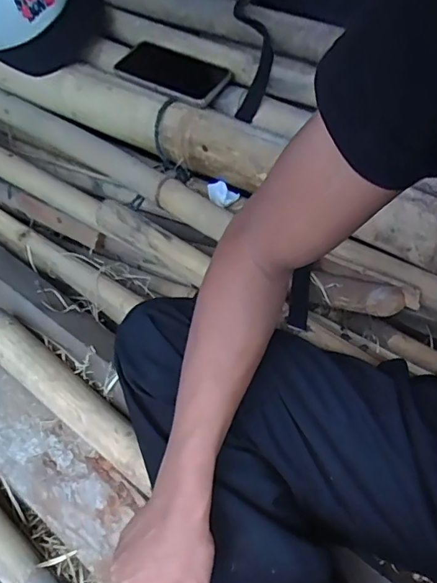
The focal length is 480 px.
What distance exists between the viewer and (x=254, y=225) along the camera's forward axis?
40.0cm

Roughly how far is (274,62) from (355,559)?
633 mm

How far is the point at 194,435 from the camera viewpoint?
38.4 cm

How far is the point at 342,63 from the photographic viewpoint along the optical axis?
289 mm

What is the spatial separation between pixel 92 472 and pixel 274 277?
0.34 meters

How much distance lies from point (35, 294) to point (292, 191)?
43.7 cm

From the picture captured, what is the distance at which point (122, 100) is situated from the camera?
769mm

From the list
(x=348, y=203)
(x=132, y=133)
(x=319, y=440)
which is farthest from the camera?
(x=132, y=133)

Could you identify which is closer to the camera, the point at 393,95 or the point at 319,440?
the point at 393,95

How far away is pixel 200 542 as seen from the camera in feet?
1.18

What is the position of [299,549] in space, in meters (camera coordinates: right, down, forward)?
(0.071, 0.226, 0.378)

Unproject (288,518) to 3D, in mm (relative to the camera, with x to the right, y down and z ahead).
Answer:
(64, 207, 399)

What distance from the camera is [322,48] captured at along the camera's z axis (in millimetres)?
700

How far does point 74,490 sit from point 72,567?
0.10 meters

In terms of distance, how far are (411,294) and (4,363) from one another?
1.678 feet

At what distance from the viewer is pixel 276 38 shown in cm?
70.6

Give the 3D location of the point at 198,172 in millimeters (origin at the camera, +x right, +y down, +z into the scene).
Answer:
(-25, -161, 762)

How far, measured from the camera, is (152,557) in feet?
1.15

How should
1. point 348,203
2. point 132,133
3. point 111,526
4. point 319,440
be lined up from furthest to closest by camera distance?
point 132,133, point 111,526, point 319,440, point 348,203

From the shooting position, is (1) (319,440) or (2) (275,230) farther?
(1) (319,440)

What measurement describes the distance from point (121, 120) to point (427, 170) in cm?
56.7

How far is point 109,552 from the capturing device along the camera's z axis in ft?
1.72

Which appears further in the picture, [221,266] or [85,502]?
[85,502]
